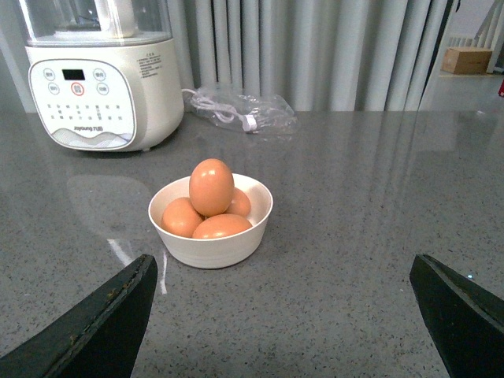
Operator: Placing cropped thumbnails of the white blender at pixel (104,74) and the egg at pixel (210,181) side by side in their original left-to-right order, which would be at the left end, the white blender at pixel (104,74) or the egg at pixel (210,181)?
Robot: The white blender.
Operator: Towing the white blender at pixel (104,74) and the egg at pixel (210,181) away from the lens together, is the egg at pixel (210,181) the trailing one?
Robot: Yes.
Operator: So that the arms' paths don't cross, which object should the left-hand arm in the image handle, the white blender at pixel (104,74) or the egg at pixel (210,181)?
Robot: The white blender.
